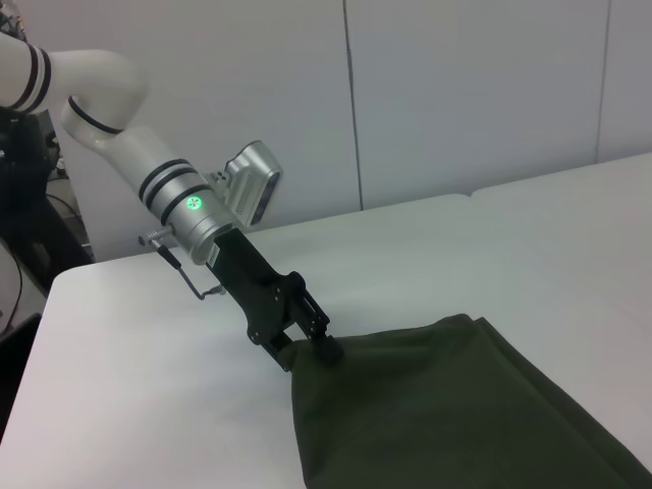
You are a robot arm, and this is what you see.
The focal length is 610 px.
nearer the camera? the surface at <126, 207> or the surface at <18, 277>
surface at <126, 207>
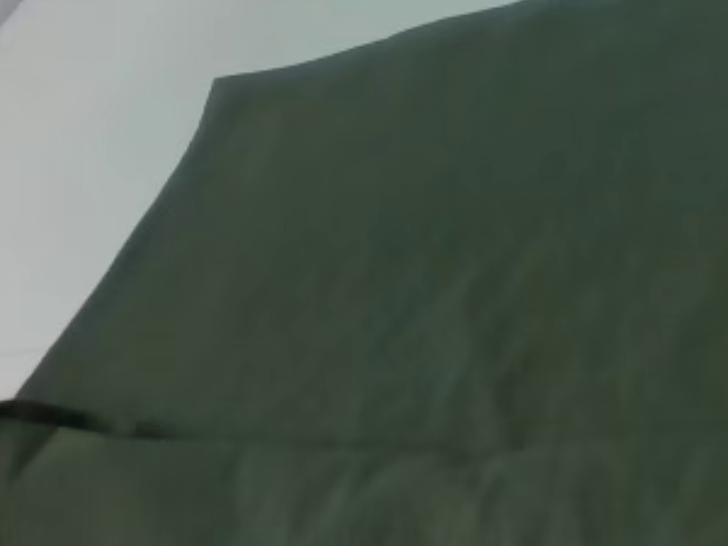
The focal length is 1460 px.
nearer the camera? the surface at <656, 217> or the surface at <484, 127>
surface at <656, 217>
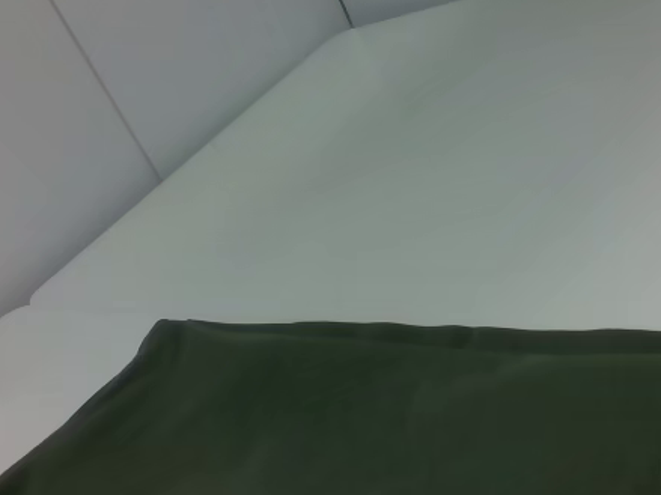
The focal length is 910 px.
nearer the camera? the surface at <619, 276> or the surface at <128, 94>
surface at <619, 276>
